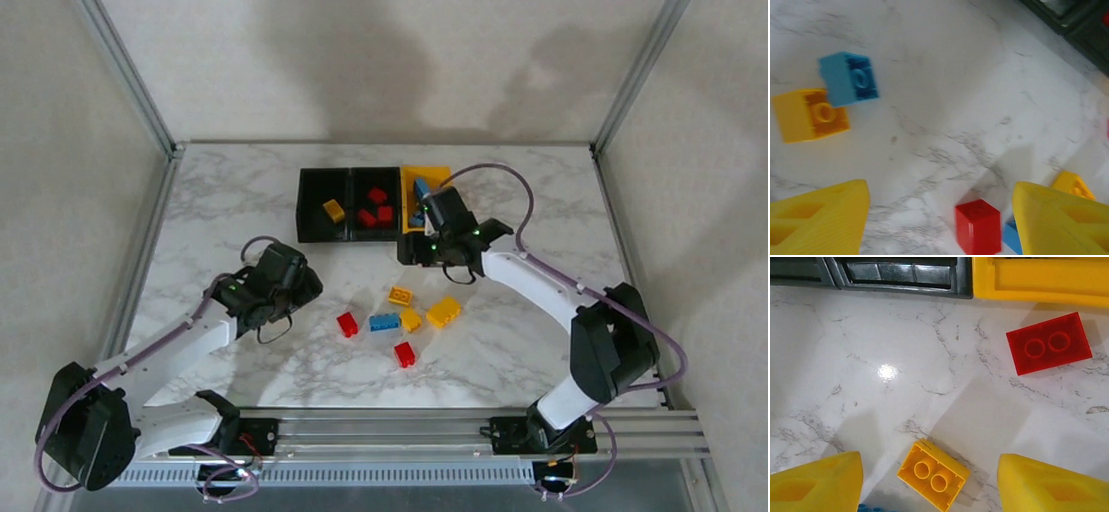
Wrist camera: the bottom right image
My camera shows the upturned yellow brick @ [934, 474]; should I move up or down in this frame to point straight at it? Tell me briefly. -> I'd say down.
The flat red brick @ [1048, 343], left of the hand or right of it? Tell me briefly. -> Right, that's it.
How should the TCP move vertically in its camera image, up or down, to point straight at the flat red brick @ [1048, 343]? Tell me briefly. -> Looks like up.
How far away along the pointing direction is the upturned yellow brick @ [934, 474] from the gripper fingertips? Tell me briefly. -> Close to 7.6 cm.
